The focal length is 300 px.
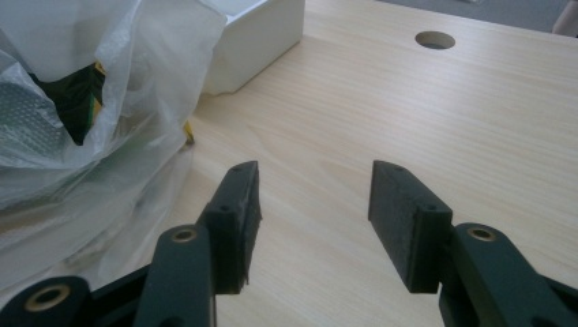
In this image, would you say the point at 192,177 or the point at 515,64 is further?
the point at 515,64

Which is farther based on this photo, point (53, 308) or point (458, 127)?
point (458, 127)

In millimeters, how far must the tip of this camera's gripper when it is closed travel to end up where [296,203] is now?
124

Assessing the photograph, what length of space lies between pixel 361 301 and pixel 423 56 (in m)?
0.303

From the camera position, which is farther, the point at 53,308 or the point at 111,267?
the point at 111,267

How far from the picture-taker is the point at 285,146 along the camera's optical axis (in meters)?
0.274

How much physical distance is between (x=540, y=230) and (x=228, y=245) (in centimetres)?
23.9

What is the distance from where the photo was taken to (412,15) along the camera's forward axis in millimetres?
430

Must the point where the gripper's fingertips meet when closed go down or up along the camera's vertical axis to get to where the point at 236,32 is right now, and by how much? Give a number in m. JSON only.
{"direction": "up", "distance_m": 0.132}

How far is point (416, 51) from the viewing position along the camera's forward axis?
36.9 centimetres

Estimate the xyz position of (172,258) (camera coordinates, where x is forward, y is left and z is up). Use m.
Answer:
(0.060, 0.024, -0.019)

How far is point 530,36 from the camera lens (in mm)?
379

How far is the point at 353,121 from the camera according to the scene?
29.1cm

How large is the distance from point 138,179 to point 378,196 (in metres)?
0.201

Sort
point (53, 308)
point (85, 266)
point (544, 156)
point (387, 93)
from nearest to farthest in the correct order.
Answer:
point (53, 308)
point (85, 266)
point (544, 156)
point (387, 93)

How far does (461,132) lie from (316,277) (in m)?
0.192

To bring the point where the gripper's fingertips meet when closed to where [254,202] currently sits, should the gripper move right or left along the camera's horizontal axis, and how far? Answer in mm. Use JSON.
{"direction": "left", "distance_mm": 19}

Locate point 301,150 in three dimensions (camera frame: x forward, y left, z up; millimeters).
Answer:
(270, -12, 12)

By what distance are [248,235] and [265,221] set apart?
5.89 inches

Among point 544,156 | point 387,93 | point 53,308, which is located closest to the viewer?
point 53,308

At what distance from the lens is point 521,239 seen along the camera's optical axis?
8.10 inches

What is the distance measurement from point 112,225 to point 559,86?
448mm

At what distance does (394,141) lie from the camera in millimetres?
271

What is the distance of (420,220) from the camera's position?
0.072m

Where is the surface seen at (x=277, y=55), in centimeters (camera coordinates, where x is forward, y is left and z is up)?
(36.3, 1.3, 13.3)

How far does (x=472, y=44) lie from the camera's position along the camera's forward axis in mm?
374

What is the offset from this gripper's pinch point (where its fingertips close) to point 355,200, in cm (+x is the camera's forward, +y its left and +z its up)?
(12.0, -4.3, -2.3)
